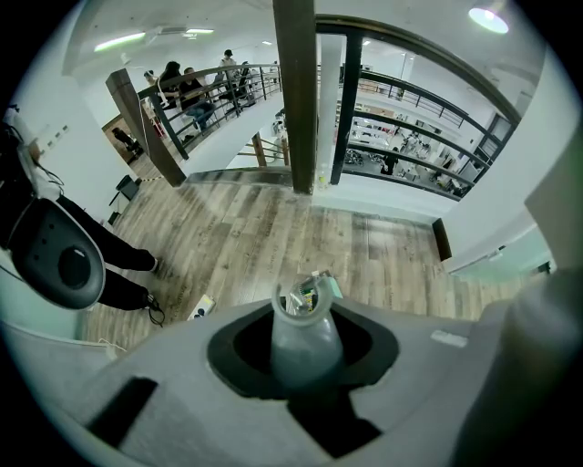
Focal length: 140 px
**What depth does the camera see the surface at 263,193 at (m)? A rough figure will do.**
1.06

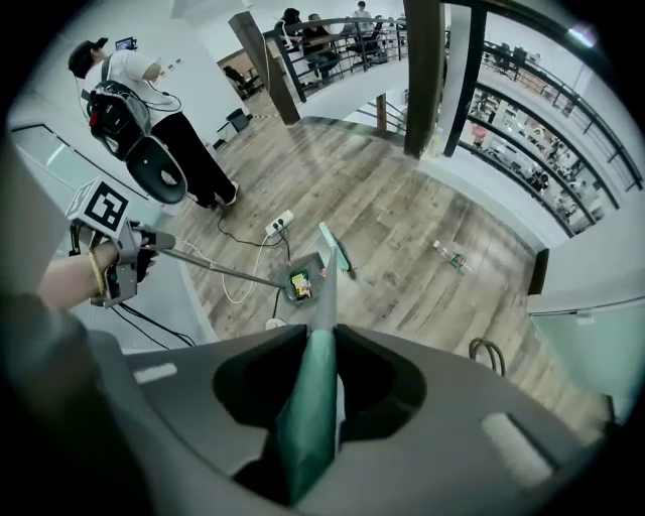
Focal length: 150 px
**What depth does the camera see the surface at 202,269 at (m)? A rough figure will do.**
1.10

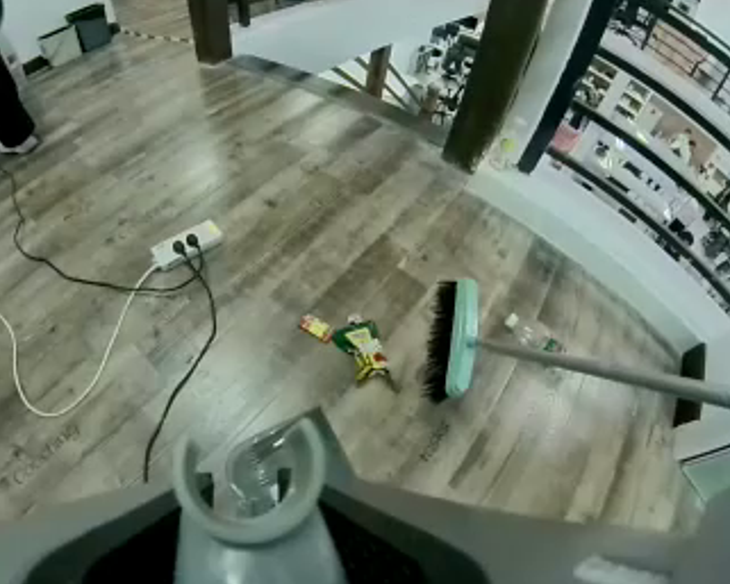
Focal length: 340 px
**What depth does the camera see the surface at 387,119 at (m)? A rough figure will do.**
1.47

